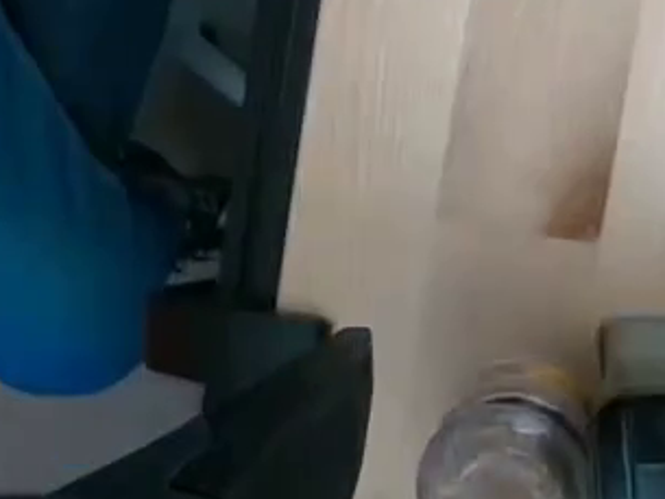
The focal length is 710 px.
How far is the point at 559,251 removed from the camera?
0.185 metres

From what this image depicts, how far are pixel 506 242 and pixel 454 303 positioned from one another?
2.3 cm

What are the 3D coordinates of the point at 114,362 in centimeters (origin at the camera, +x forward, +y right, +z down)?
(58.3, -16.1, 8.6)

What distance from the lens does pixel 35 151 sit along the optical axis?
53.8 centimetres

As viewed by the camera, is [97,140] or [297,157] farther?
[97,140]

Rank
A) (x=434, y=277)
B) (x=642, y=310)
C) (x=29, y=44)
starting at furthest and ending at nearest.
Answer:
(x=29, y=44)
(x=434, y=277)
(x=642, y=310)

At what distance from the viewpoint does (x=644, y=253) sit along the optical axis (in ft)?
0.577

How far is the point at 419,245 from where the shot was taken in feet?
0.655

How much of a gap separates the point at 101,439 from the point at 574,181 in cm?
117.4

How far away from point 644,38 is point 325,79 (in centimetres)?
9.0

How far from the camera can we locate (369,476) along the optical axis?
210 millimetres

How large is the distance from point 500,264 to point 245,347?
0.078m

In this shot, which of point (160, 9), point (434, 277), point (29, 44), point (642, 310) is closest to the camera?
point (642, 310)

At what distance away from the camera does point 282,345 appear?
0.692 ft

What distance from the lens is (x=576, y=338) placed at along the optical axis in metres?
0.184

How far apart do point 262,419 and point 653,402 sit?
6.6cm

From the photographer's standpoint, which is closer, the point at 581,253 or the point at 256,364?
the point at 581,253

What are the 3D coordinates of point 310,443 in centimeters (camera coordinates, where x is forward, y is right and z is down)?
(8.0, -0.2, 2.1)

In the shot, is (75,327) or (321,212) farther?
(75,327)

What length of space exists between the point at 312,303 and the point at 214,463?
0.145m

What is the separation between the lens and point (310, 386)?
84 millimetres

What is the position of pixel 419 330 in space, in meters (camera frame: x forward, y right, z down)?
(0.201, 0.025, 0.023)

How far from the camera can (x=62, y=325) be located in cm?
56.0
